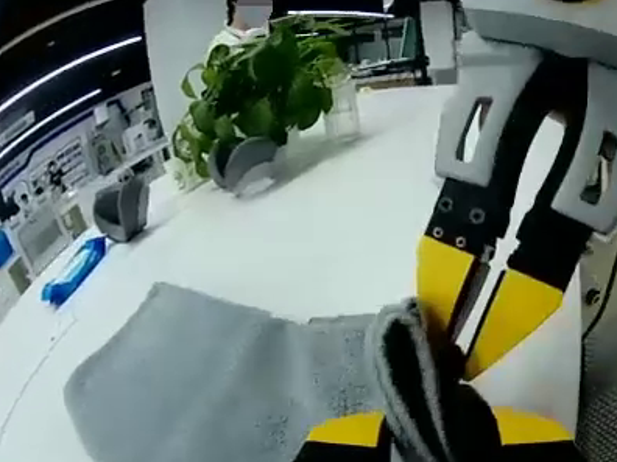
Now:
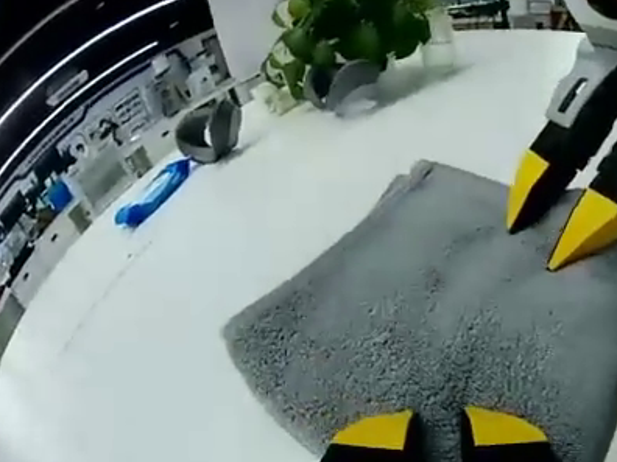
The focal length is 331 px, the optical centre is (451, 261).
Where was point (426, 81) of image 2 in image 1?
[327, 153]
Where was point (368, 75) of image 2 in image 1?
[265, 152]
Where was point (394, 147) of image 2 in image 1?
[276, 236]
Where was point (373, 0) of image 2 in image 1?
[273, 70]
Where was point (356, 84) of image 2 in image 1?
[252, 163]
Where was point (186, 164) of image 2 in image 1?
[102, 241]
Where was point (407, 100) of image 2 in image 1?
[306, 175]
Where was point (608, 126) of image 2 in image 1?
moved
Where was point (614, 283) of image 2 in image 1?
hidden
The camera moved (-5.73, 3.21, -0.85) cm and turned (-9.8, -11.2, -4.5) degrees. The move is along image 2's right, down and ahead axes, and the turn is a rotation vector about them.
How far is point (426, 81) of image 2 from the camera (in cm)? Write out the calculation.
Match in image 1: (327, 153)
Lens distortion: too large to triangulate
Estimated depth ≈ 57.1 cm
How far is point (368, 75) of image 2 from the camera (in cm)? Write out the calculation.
Match in image 1: (265, 152)
Lens distortion: too large to triangulate
Estimated depth ≈ 46.4 cm
